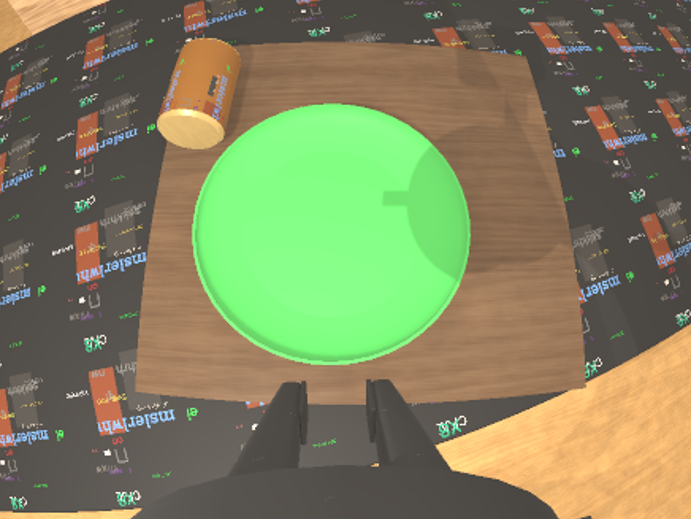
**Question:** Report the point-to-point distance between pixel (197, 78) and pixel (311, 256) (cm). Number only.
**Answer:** 22

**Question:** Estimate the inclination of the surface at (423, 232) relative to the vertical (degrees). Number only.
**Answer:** 78

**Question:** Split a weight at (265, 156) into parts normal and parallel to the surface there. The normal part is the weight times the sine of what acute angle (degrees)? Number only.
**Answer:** 71

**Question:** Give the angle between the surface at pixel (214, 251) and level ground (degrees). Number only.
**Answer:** 26

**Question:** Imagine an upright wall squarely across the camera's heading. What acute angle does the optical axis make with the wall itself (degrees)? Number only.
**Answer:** 16

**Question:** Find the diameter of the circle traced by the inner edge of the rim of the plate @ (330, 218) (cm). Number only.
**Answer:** 26

